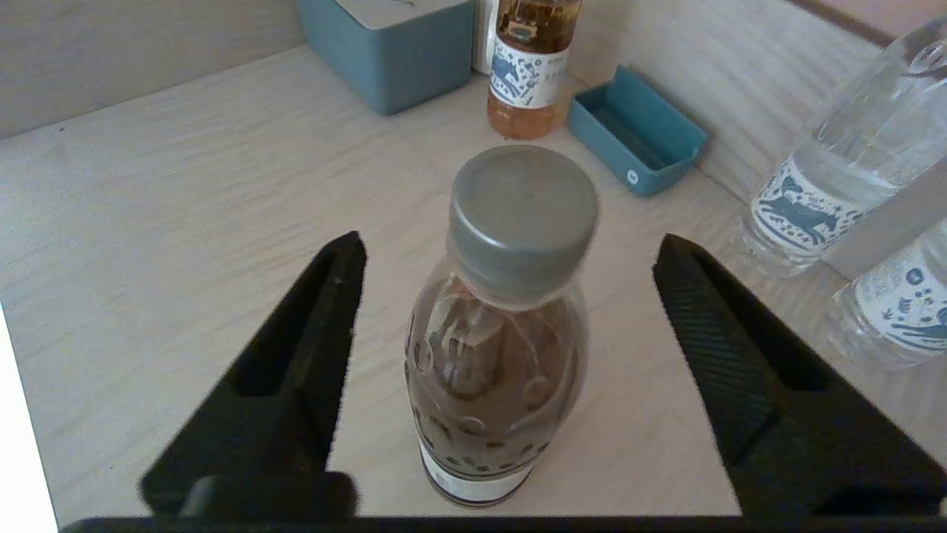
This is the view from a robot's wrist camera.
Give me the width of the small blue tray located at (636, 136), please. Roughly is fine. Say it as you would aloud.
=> seventy-six millimetres
